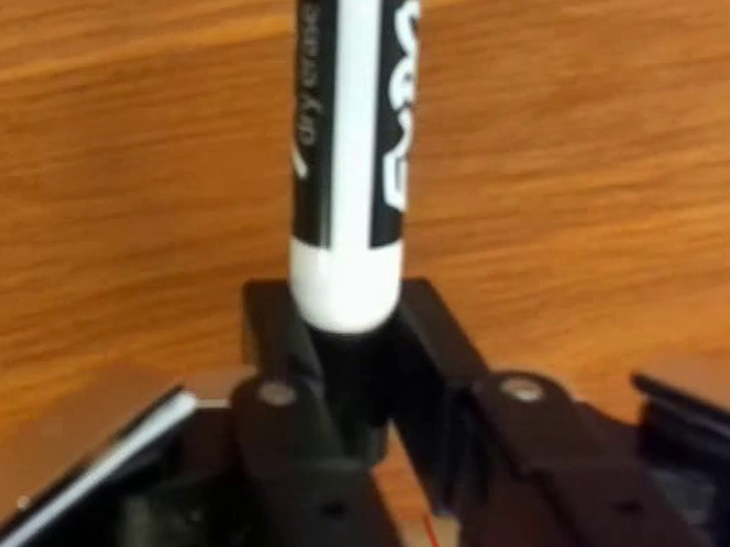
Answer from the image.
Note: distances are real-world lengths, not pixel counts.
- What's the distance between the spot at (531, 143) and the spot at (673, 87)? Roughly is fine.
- 4cm
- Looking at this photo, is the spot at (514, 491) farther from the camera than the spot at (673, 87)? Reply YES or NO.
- NO
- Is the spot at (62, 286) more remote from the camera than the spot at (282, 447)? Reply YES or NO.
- YES
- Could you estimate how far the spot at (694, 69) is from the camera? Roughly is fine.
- 26cm
